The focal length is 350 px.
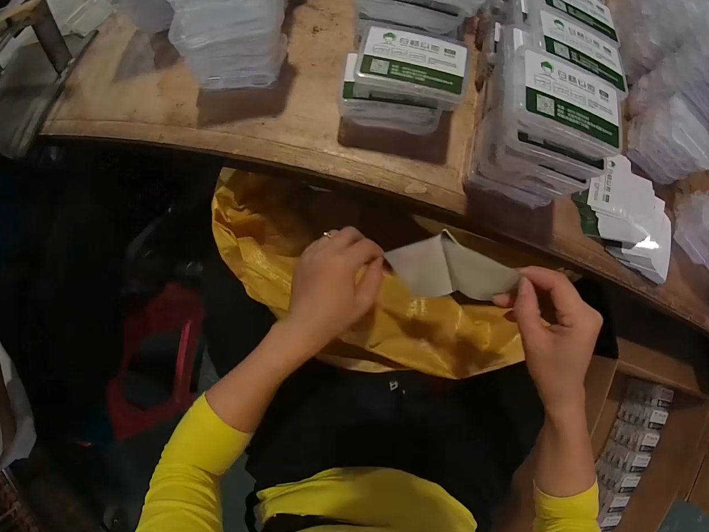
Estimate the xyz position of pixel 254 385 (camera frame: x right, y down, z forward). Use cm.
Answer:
(-8.6, 9.8, 27.2)

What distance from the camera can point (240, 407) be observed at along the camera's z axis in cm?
26.6

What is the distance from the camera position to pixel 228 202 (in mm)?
359

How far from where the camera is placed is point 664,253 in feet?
0.937

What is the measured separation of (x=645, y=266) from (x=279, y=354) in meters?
0.395

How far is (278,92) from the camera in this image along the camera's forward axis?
29.8cm

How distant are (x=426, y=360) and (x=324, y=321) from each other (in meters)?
0.208

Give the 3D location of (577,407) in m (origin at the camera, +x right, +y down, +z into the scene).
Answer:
(0.174, 0.106, 0.214)

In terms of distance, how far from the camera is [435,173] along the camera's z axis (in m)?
0.304

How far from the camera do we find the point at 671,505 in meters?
0.370

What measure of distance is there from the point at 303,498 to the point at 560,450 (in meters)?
0.282

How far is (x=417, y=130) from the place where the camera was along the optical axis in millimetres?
286

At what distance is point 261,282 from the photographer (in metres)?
0.388

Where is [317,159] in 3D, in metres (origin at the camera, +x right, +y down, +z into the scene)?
(-0.033, -0.095, 0.298)

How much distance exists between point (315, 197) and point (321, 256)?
36.3 centimetres

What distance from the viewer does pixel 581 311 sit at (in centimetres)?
20.0
